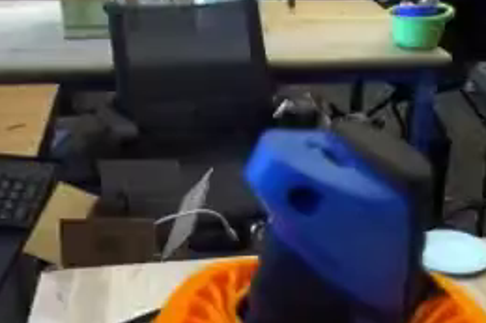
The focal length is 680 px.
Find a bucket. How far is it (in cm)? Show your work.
Pixel: (419, 27)
Opposite edges: (393, 27), (443, 27)
Span in pixels = 443 − 393 = 50 px
Real span ≈ 14.6 cm
Distance from the camera = focal length × real span / span in pixels = 680 × 14.6 / 50 = 198.6 cm
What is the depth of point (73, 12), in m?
2.352
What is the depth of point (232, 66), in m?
1.645
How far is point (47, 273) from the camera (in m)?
0.869
